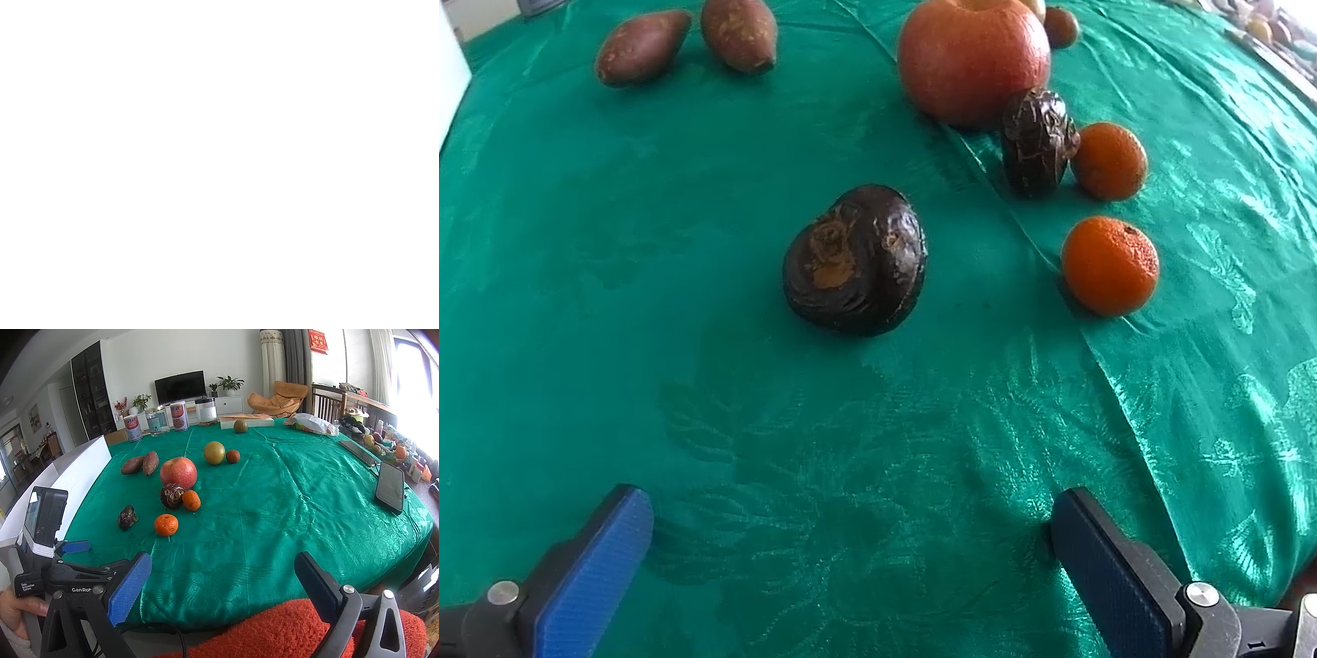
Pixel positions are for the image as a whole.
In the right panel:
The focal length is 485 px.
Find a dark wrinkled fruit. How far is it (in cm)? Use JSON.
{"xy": [855, 271], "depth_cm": 12.2}
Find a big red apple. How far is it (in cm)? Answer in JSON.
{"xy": [974, 58], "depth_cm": 15.5}
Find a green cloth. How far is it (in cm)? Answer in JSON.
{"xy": [855, 578], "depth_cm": 10.5}
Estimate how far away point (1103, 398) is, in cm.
12.7
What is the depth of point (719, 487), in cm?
11.7
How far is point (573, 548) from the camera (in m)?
0.08
